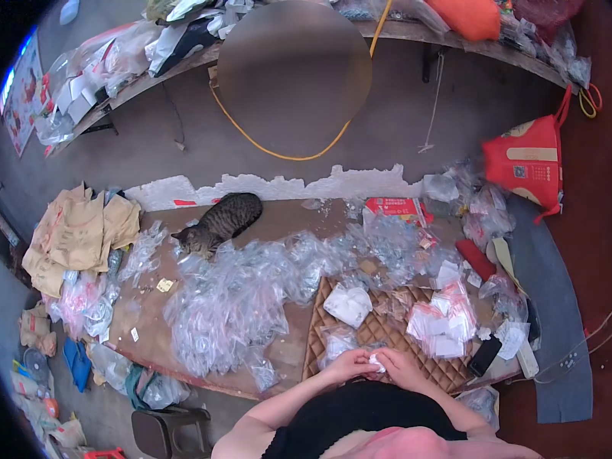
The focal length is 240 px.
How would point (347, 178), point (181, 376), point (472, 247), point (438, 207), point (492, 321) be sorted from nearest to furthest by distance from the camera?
1. point (492, 321)
2. point (181, 376)
3. point (472, 247)
4. point (438, 207)
5. point (347, 178)

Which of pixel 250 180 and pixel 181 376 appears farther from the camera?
pixel 250 180

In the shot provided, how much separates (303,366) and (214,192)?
0.93 m

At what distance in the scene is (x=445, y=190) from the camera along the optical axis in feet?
2.72

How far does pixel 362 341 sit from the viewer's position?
69.3 cm

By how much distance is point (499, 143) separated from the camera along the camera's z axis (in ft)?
1.79

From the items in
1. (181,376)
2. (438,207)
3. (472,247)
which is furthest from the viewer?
(438,207)

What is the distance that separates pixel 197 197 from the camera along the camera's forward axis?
120.5 centimetres

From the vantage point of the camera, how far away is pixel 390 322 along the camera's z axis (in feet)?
2.31

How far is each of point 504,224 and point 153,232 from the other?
1758 mm

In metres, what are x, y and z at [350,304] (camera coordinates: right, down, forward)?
(0.134, 0.234, 0.696)

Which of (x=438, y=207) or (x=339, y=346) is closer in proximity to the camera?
(x=339, y=346)

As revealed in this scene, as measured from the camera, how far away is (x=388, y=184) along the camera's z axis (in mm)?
993

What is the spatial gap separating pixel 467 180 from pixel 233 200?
1.04 meters

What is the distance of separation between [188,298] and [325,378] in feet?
2.19

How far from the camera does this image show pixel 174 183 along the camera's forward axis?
113.2cm

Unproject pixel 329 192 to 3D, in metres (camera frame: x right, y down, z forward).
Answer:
(0.107, -0.172, 1.089)

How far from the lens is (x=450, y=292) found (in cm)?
70.8

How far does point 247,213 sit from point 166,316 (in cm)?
59.5

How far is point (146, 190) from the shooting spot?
46.68 inches

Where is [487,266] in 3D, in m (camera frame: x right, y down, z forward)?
(0.704, 0.142, 0.711)

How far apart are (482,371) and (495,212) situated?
0.61 metres
